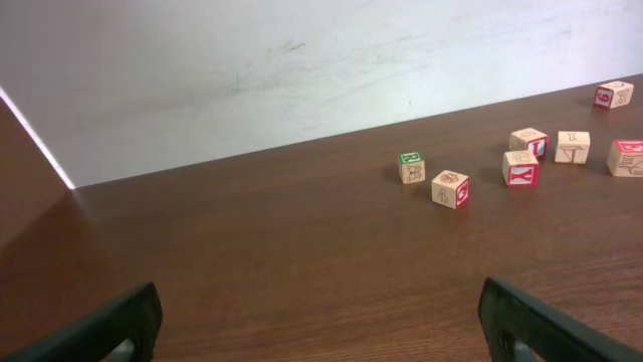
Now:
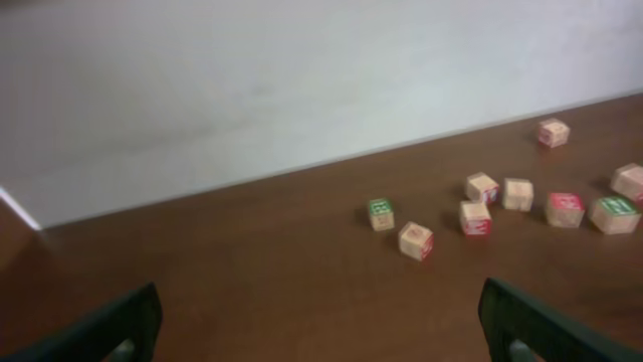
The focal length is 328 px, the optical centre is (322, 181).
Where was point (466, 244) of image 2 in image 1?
[510, 195]
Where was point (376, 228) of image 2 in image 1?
[405, 180]
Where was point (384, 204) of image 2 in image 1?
[414, 154]
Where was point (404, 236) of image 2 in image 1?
[435, 180]
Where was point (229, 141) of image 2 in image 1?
[256, 102]
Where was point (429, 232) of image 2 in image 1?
[464, 176]
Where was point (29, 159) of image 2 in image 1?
[68, 115]
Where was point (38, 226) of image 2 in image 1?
[72, 185]
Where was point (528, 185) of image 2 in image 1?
[585, 133]
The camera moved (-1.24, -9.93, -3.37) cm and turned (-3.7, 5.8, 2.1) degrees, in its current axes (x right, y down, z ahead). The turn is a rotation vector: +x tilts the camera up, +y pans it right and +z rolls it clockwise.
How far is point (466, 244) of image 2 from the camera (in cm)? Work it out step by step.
Match in image 1: (510, 195)
Lens distortion: small
With the camera's turn undone = (510, 195) rotated by (3.7, -5.8, -2.1) degrees = (468, 168)
Parallax in y = 168 − 244 = -76 px
Pixels from centre = 168 − 181 = -13 px
Depth = (focal length × move down − pixels from centre × move ahead) / parallax = (328 × (-9.93) − (-13) × (-3.37)) / (-76) = (-3257.04 − 43.81) / (-76) = -3300.85 / (-76) = 43.4 cm
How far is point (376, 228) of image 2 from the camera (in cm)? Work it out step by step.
Match in image 1: (405, 180)
Lens distortion: small
With the camera's turn undone = (405, 180) rotated by (3.7, -5.8, -2.1) degrees = (370, 157)
Parallax in y = 157 − 228 = -71 px
Pixels from centre = 157 − 181 = -24 px
Depth = (focal length × move down − pixels from centre × move ahead) / parallax = (328 × (-9.93) − (-24) × (-3.37)) / (-71) = (-3257.04 − 80.88) / (-71) = -3337.92 / (-71) = 47.0 cm
